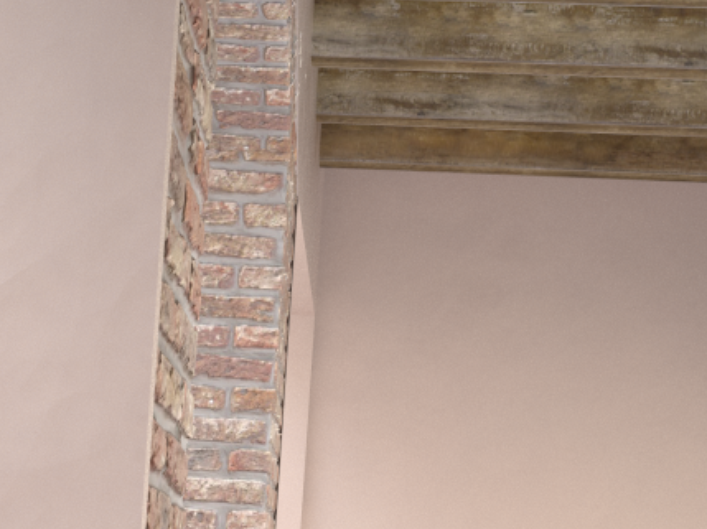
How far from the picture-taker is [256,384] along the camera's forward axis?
3832mm

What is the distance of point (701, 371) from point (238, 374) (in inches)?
114

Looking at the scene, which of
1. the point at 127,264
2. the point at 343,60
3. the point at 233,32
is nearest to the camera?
the point at 127,264

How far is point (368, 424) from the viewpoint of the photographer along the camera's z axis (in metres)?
6.13

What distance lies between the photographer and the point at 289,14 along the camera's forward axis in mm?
3645

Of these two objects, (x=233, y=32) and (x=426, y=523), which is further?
(x=426, y=523)

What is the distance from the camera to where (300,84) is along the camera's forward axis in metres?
4.19

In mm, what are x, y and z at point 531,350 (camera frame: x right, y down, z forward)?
(716, 353, 6195)

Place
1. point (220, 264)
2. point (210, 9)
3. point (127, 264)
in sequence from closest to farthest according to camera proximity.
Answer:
point (127, 264) < point (210, 9) < point (220, 264)

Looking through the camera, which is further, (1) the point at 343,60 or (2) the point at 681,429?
(2) the point at 681,429

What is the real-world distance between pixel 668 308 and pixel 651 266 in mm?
185

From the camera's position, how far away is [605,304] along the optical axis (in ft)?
20.4

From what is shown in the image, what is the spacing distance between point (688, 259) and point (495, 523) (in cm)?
129

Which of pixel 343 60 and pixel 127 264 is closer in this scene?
pixel 127 264

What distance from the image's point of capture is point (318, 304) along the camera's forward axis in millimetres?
6238

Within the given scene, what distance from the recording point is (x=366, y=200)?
633cm

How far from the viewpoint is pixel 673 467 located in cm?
610

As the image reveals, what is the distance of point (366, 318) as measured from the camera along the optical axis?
245 inches

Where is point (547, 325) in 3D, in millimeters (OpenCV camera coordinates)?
(780, 256, 6216)

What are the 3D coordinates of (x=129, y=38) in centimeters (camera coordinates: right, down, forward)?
(-24, -24, 167)

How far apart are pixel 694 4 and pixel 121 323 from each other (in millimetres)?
2893

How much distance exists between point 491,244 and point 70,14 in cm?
469

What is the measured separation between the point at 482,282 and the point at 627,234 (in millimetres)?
601
